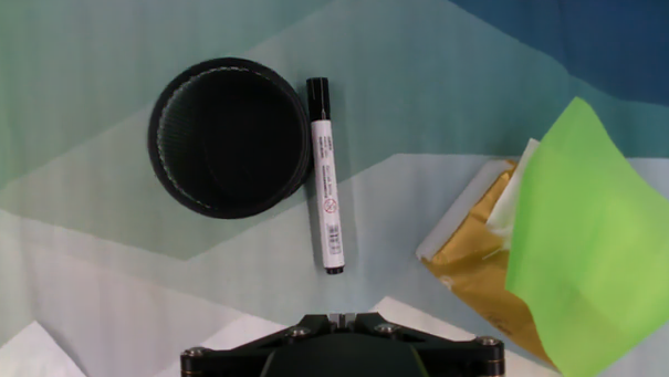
Q1. How far does pixel <198, 75> lie from the point of view of this shot?
A1. 28.8 centimeters

Q2. Guess how far pixel <485, 27> is from the lens.
A2. 38.6 centimeters

Q3. Report the point-to-point distance between pixel <348, 276> and pixel <198, 75>.
A3. 18.8 centimeters

